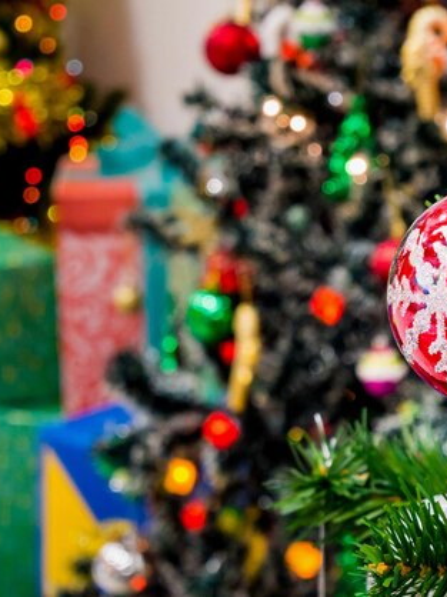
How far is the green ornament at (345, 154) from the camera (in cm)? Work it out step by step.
Edge pixels: (363, 98), (333, 200)
Actual size: about 13.1 cm
Apparent size = sqrt((363 - 333)^2 + (200 - 98)^2) = 106 px
Focal length: about 1110 px
Distance from the camera = focal length * actual size / apparent size = 1110 * 13.1 / 106 = 137.2 cm
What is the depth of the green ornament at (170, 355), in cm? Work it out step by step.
Edge pixels: (168, 334), (168, 372)
Actual size: about 5.6 cm
Apparent size = 372 - 334 = 38 px
Distance from the camera = focal length * actual size / apparent size = 1110 * 5.6 / 38 = 163.6 cm
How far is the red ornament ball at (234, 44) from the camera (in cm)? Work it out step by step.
Edge pixels: (203, 47), (259, 47)
Actual size: about 7.3 cm
Apparent size = 259 - 203 = 56 px
Distance from the camera = focal length * actual size / apparent size = 1110 * 7.3 / 56 = 144.7 cm
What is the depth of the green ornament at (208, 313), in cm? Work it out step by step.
Edge pixels: (207, 290), (207, 344)
Actual size: about 7.3 cm
Apparent size = 344 - 290 = 54 px
Distance from the camera = focal length * actual size / apparent size = 1110 * 7.3 / 54 = 150.1 cm
